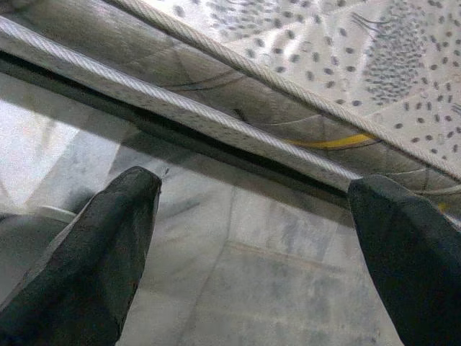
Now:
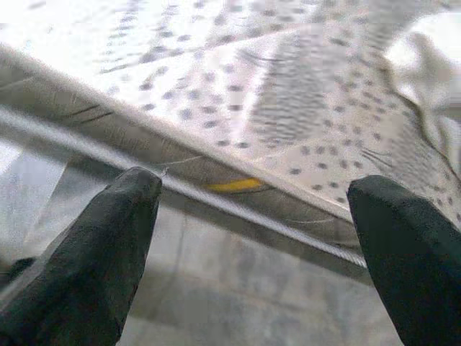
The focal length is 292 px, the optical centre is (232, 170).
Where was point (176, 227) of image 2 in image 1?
[225, 198]
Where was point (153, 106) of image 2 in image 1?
[284, 68]
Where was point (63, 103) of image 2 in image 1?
[206, 69]
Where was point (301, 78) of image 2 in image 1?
[402, 39]
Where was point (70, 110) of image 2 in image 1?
[209, 76]
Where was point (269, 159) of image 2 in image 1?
[377, 115]
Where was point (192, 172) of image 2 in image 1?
[305, 130]
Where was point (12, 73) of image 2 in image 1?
[169, 43]
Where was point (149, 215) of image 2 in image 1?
on the gripper
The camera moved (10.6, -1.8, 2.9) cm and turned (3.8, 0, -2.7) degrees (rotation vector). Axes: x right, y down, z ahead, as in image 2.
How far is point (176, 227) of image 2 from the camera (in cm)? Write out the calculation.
Same point in image 1: (225, 198)
Lens distortion: small
Without the rotation = (225, 198) rotated by (-3.8, 0, 2.7) degrees = (223, 217)
Shift in x = 223 - 176 = 47 px
Pixels from centre = 223 - 232 = -9 px
Depth = (focal length * move right - pixels from centre * move ahead) / shift = (292 * 10.6 - (-9) * 2.9) / 47 = (3095.2 - (-26.1)) / 47 = 3121.3 / 47 = 66.4 cm
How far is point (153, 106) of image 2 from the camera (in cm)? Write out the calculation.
Same point in image 1: (284, 68)
Lens distortion: small
Without the rotation = (284, 68) rotated by (-3.8, 0, 2.7) degrees = (287, 92)
Shift in x = 287 - 153 = 134 px
Pixels from centre = 287 - 232 = 55 px
Depth = (focal length * move right - pixels from centre * move ahead) / shift = (292 * 10.6 - 55 * 2.9) / 134 = (3095.2 - 159.5) / 134 = 2935.7 / 134 = 21.9 cm
